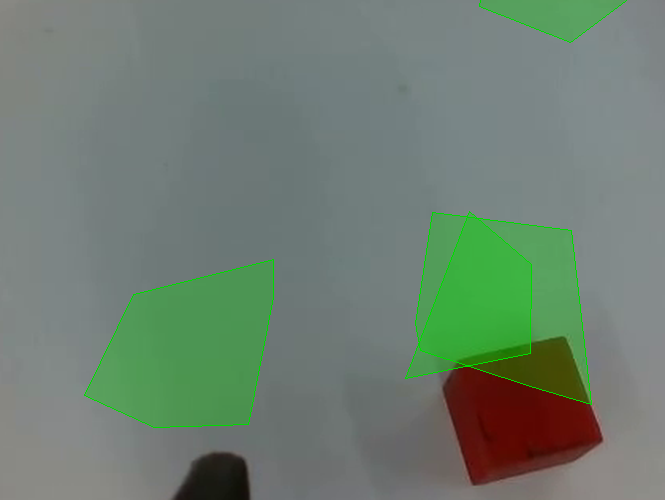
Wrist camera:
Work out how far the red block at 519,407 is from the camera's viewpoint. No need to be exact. 42 centimeters.
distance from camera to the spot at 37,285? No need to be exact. 49 centimeters.
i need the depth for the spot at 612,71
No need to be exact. 54 centimeters.
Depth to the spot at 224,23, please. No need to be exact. 55 centimeters.
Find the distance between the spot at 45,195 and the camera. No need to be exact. 51 centimeters.
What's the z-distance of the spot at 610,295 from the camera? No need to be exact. 49 centimeters.
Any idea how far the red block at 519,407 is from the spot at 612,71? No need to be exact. 22 centimeters.
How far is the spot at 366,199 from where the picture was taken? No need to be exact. 51 centimeters.
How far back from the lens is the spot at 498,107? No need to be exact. 53 centimeters.
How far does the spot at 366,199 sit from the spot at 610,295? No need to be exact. 13 centimeters.
